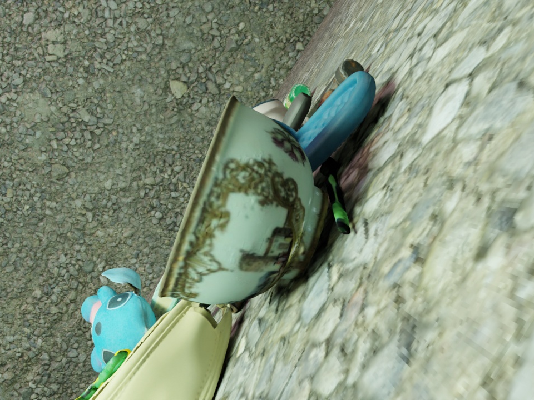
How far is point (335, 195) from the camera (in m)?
0.404
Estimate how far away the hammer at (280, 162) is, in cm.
58.8
